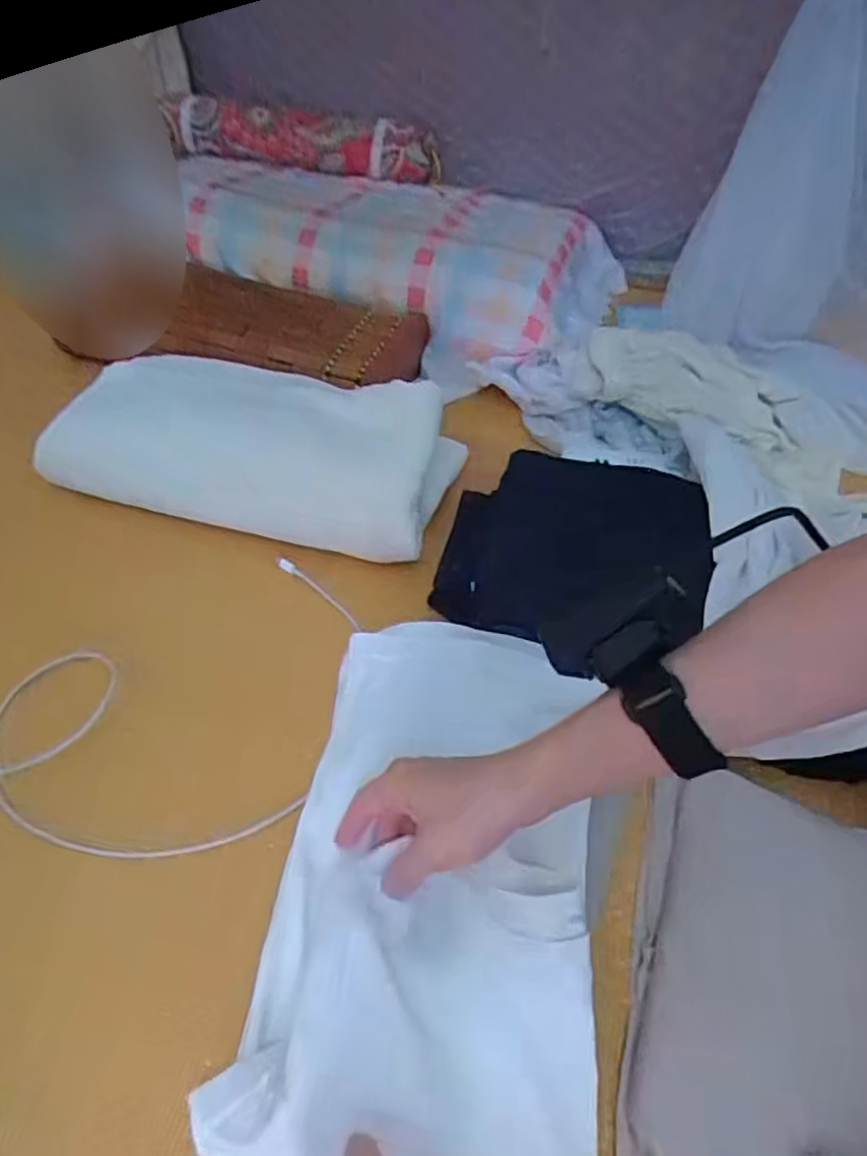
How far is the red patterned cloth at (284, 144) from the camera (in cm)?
85.6
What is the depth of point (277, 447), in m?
0.579
